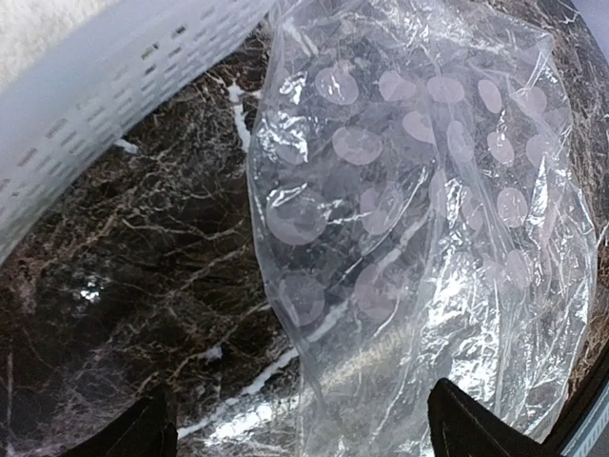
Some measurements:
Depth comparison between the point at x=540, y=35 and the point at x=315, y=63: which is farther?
The point at x=540, y=35
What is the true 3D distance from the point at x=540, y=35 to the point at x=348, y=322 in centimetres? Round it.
39 centimeters
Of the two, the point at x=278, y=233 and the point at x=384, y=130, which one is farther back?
The point at x=384, y=130
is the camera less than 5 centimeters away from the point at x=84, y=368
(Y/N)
N
